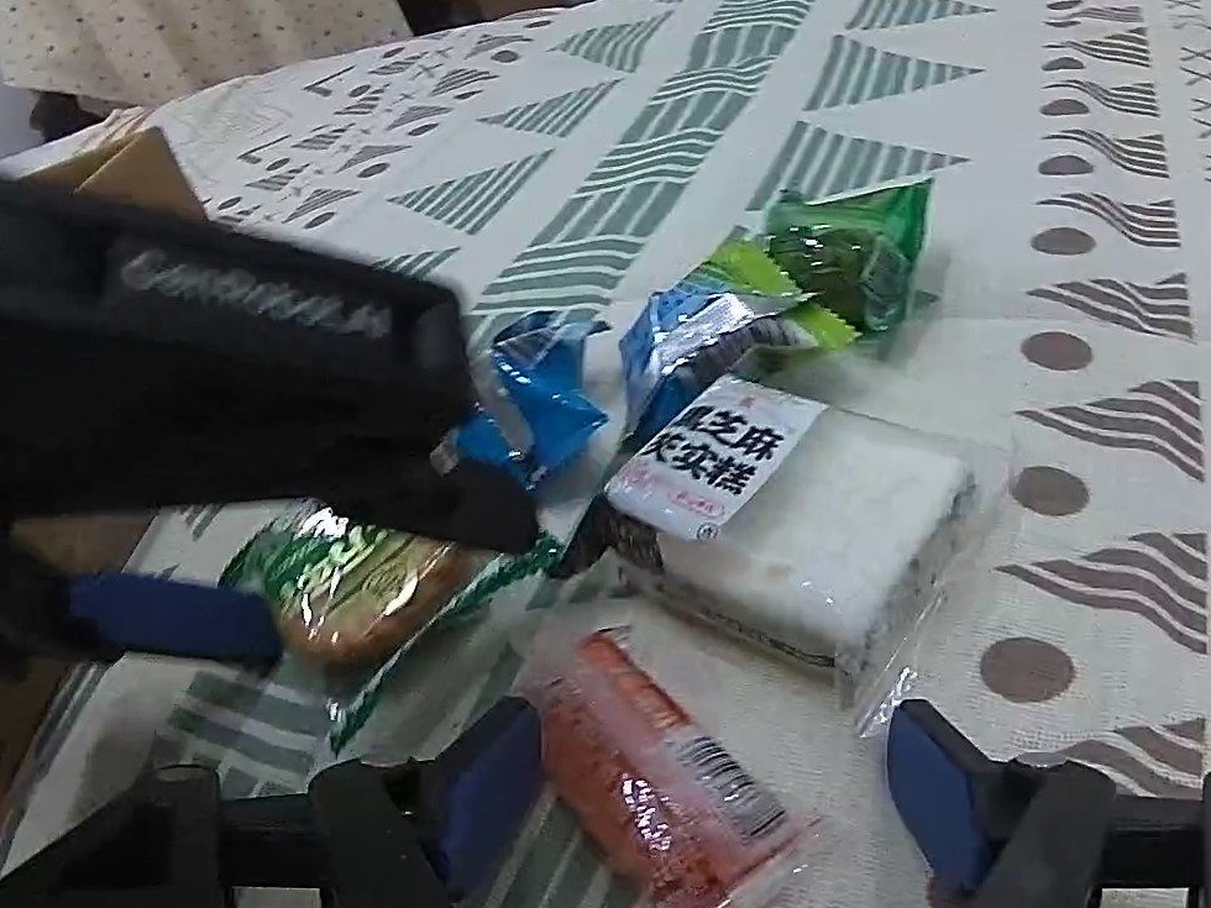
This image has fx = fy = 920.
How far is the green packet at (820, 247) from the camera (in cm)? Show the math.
True span ≈ 4.1 cm
Edge pixels: (762, 241), (918, 259)
Span in pixels = √((918 − 762)² + (259 − 241)²) = 157 px
Depth = focal length × true span ÷ span in pixels = 920 × 4.1 ÷ 157 = 24.0 cm
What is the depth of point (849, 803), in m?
0.148
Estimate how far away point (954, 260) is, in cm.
25.0
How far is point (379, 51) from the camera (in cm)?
57.7
